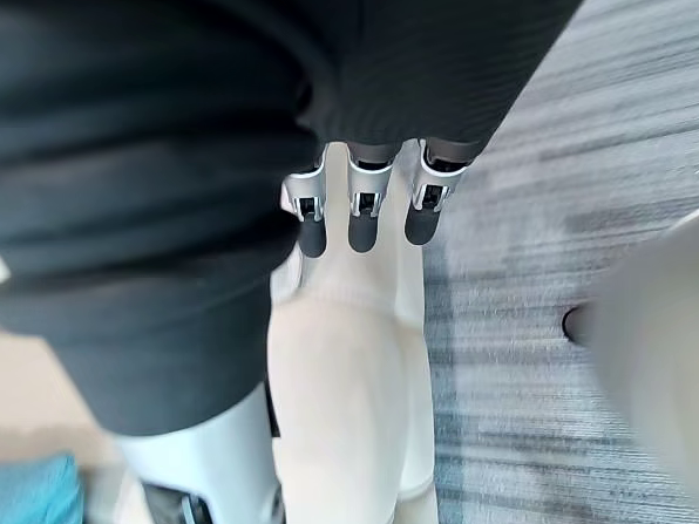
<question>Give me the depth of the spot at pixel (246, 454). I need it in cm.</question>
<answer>I'd say 7 centimeters.</answer>
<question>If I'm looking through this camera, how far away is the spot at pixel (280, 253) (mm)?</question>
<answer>About 63 millimeters from the camera.</answer>
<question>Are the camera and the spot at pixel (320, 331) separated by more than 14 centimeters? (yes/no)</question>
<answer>Yes.</answer>
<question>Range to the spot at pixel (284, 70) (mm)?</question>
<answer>It's 54 millimeters away.</answer>
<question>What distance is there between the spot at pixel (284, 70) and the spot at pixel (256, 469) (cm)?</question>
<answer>I'd say 8 centimeters.</answer>
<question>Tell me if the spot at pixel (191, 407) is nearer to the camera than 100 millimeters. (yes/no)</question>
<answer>Yes.</answer>
